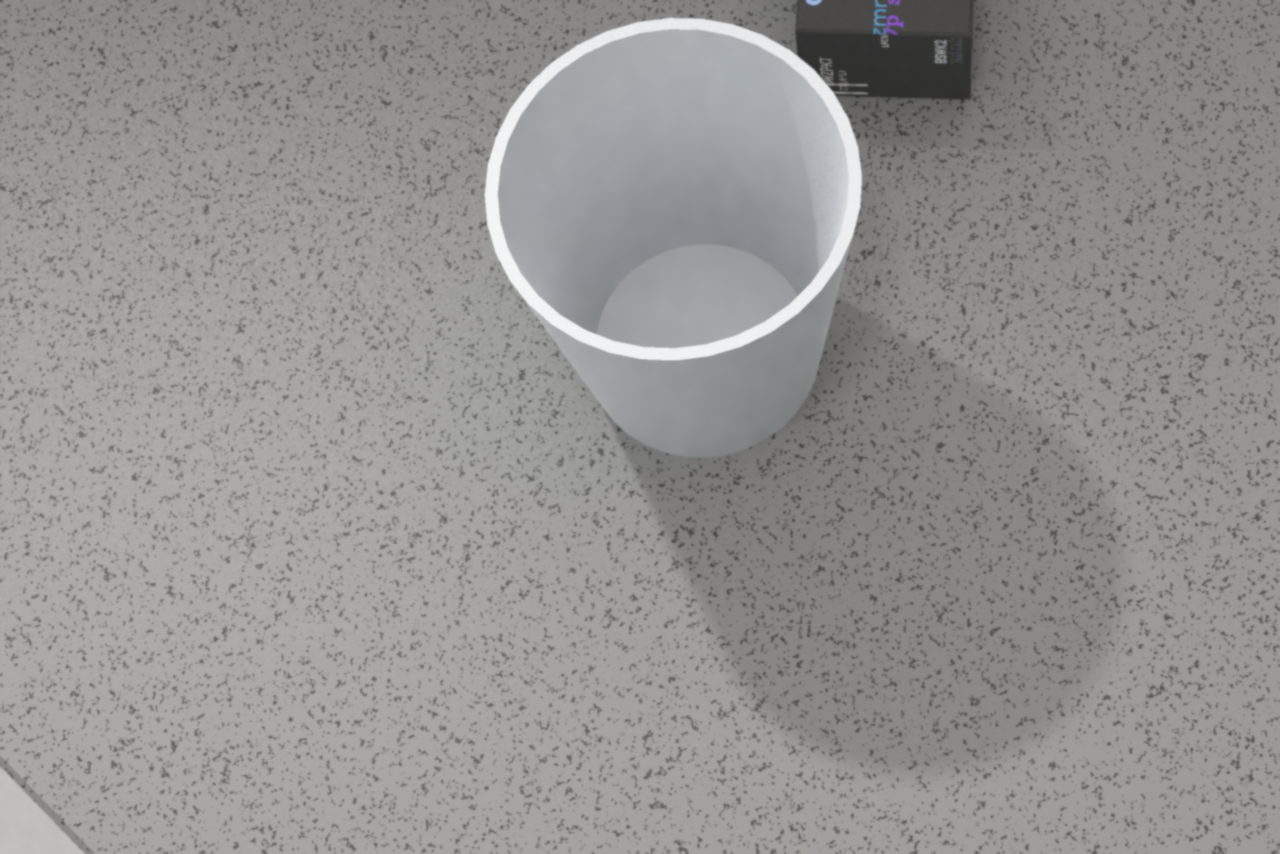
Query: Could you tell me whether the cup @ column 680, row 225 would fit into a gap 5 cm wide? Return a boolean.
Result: false
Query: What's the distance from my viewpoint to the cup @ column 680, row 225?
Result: around 85.2 cm
